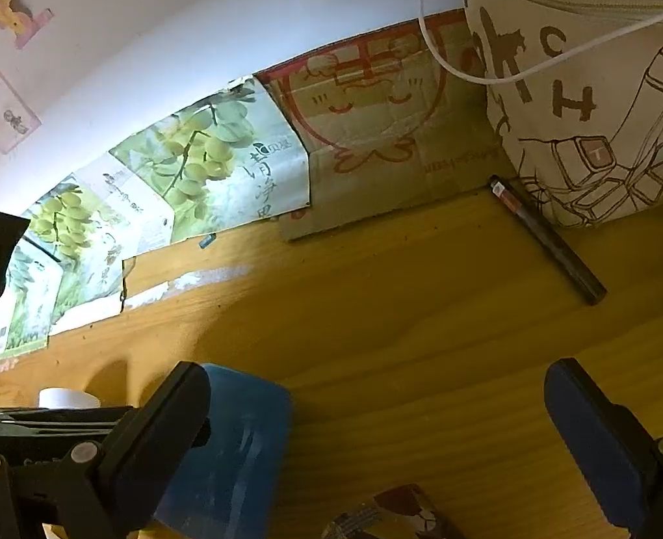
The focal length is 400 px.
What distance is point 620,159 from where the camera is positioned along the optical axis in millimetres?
169

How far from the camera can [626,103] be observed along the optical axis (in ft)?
0.453

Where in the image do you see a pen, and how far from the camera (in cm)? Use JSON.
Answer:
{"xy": [548, 244], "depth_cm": 22.0}

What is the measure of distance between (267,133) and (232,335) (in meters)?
0.164

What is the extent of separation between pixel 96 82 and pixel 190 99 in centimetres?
8.3

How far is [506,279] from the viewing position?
230mm

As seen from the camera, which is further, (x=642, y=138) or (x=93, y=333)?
(x=93, y=333)

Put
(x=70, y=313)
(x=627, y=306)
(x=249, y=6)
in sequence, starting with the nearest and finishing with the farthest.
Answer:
(x=627, y=306), (x=249, y=6), (x=70, y=313)

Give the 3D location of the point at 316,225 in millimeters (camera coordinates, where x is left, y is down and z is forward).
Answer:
(12, -33, 305)

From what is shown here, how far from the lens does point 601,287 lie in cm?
19.3

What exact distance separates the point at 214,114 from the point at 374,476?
0.915ft

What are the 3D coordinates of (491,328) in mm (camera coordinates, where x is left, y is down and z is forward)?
(-93, 35, 221)

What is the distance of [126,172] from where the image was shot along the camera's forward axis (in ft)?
1.097

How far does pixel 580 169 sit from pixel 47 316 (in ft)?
1.832

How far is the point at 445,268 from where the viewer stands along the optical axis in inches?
9.86

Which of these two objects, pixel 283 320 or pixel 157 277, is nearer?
pixel 283 320

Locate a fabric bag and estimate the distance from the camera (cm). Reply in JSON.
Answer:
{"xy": [633, 101], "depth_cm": 13.6}

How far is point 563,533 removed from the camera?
0.149 meters

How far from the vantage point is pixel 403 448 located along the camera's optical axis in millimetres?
208
